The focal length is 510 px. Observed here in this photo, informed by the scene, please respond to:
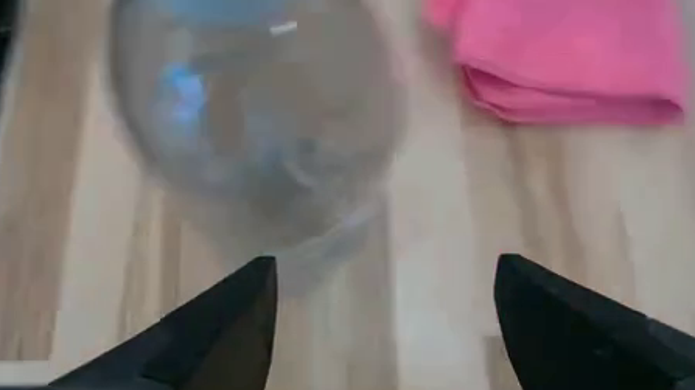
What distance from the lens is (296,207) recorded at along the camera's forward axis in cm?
27.8

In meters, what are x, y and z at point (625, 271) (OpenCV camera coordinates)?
(0.151, 0.041, 0.273)

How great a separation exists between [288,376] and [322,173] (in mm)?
108

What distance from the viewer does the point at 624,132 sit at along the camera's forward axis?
0.982 feet

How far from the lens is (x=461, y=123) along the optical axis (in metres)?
0.299

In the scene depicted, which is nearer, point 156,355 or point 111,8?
point 156,355

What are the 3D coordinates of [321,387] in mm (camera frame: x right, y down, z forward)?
(-13, 95, 250)

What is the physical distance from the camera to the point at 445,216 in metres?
0.280

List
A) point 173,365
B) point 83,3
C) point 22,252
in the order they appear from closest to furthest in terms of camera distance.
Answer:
1. point 173,365
2. point 22,252
3. point 83,3

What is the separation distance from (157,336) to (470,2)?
0.269 m

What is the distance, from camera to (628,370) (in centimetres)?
6.5

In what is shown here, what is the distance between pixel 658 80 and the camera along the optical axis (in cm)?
28.4

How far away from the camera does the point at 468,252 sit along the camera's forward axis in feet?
0.898

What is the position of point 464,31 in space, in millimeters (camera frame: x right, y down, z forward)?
(65, -91, 281)

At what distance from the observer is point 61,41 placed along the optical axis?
311 millimetres

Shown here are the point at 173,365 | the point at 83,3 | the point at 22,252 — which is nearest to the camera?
the point at 173,365

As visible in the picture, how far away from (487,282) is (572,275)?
47 mm

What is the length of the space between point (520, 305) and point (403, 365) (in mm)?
173

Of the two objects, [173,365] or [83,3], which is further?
[83,3]

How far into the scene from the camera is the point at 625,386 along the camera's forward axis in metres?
0.065

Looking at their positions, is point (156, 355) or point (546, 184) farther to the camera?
point (546, 184)

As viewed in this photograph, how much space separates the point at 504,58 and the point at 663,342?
0.240 m

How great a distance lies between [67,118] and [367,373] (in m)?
0.224
